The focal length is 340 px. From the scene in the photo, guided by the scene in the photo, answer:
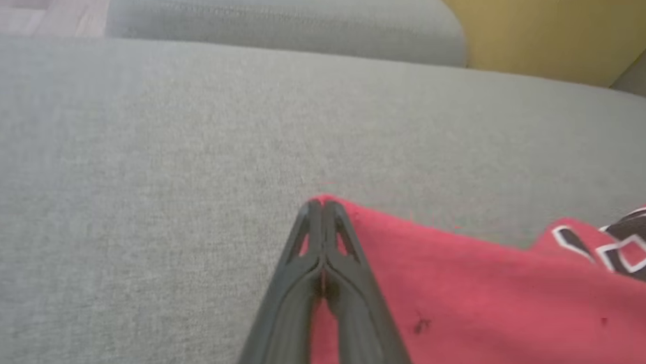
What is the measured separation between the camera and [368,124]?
248 millimetres

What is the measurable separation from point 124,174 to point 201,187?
40 millimetres

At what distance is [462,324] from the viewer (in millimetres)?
112

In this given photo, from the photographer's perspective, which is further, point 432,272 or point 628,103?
point 628,103

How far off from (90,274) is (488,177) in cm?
23.5

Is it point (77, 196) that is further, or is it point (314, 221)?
point (77, 196)

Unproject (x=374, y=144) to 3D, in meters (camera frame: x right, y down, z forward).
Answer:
(0.035, -0.026, 0.233)

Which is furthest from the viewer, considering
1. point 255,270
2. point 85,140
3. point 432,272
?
point 85,140

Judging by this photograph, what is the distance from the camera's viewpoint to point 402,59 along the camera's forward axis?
1.748 feet

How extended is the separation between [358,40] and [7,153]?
43.5 cm

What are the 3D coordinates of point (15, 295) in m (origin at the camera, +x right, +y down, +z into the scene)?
(-0.118, 0.044, 0.125)

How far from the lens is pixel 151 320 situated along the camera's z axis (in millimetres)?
131

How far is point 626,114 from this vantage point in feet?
1.308

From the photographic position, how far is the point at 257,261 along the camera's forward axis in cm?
15.7

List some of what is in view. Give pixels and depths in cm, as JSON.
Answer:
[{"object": "red cloth", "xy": [537, 321], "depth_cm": 11.7}]

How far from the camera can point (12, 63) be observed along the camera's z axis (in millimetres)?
220

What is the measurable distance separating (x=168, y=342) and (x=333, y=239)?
0.087 meters

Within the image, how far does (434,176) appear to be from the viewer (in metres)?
0.223
